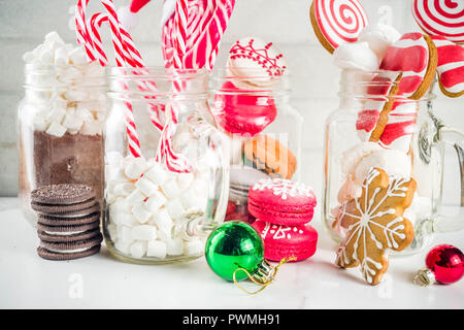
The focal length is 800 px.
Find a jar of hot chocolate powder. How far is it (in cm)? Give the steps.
Pixel: (61, 121)
Endpoints: (34, 224), (59, 36)
Span in the image = sqrt((59 - 34)^2 + (224 - 36)^2) = 190 px
True span: about 14.6 cm
Depth = focal length * true span / span in the image = 800 * 14.6 / 190 = 61.5 cm
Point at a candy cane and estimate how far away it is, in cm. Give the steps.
Pixel: (134, 59)
Endpoints: (94, 14), (163, 127)
Span in the image = sqrt((163 - 94)^2 + (127 - 14)^2) = 132 px
True span: about 9.4 cm
Depth = focal length * true span / span in the image = 800 * 9.4 / 132 = 57.0 cm
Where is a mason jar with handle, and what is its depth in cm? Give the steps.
Pixel: (163, 182)
Endpoints: (161, 68), (163, 262)
Span in the image = sqrt((163 - 161)^2 + (262 - 68)^2) = 194 px
True span: about 13.6 cm
Depth = focal length * true span / span in the image = 800 * 13.6 / 194 = 56.1 cm
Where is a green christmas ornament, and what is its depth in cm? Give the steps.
Pixel: (239, 255)
Endpoints: (210, 233), (272, 278)
Span in the image = sqrt((272 - 210)^2 + (278 - 233)^2) = 77 px
True span: about 5.0 cm
Depth = focal length * true span / span in the image = 800 * 5.0 / 77 = 51.9 cm
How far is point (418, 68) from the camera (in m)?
0.56
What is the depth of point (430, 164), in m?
0.60
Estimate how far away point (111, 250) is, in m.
0.57
